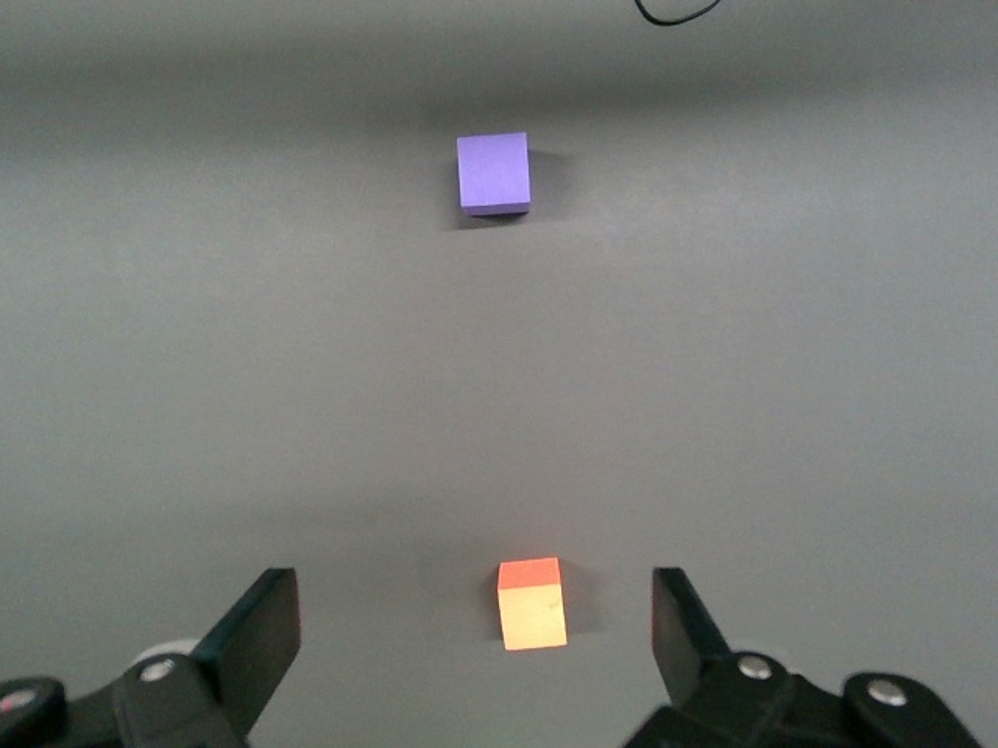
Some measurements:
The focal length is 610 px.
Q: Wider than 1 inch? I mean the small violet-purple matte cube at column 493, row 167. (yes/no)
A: yes
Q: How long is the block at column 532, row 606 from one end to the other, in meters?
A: About 0.084 meters, I think.
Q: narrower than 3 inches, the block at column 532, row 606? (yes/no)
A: yes
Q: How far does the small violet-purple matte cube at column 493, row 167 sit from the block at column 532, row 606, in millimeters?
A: Around 406 millimeters.
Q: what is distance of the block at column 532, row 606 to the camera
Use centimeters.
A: I'd estimate 57.2 centimeters.
